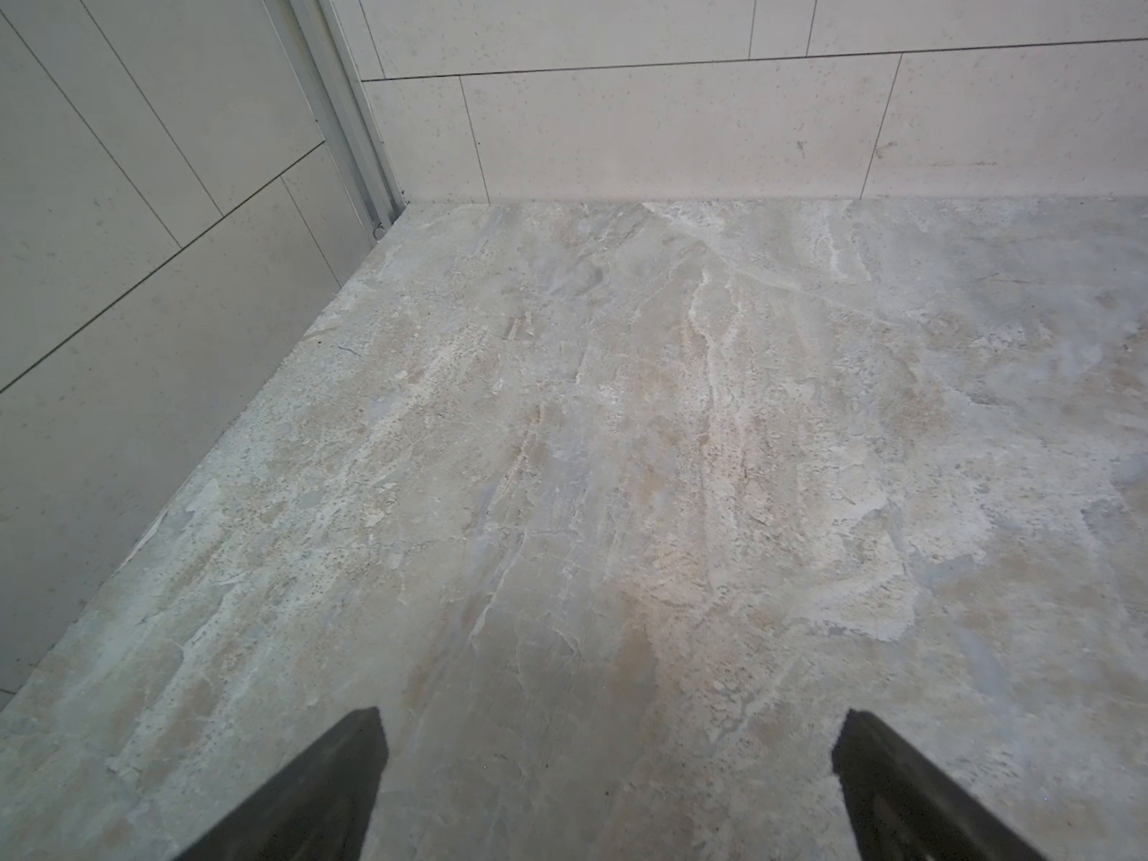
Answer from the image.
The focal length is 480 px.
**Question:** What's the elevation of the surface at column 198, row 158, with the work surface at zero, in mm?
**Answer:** 78 millimeters

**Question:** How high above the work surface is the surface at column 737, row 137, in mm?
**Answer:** 33 millimeters

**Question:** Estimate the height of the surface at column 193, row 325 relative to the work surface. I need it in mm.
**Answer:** 23 millimeters

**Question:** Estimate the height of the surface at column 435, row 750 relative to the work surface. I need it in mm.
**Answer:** 0 millimeters

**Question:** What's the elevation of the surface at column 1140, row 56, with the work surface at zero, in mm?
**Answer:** 72 millimeters

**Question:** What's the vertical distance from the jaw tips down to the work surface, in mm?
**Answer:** 66 millimeters

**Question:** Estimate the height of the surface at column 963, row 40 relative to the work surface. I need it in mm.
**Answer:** 84 millimeters

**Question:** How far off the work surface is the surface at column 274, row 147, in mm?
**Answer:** 64 millimeters

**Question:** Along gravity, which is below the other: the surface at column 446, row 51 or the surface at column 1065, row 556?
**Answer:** the surface at column 1065, row 556

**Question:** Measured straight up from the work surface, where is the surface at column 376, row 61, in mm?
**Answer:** 86 millimeters

